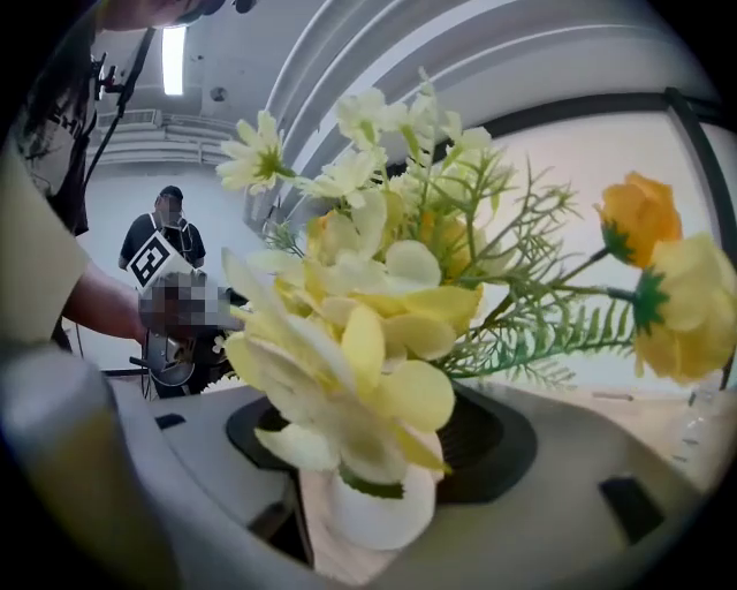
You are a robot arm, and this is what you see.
Query: How far does the camera sit from the surface at (319, 213)? (Unit: m)
Result: 1.6
Query: Guess how far the surface at (331, 154) is from the lens. (Unit: m)
Result: 1.1
Query: How far does the camera sit from the surface at (249, 231)? (Unit: m)
Result: 2.1
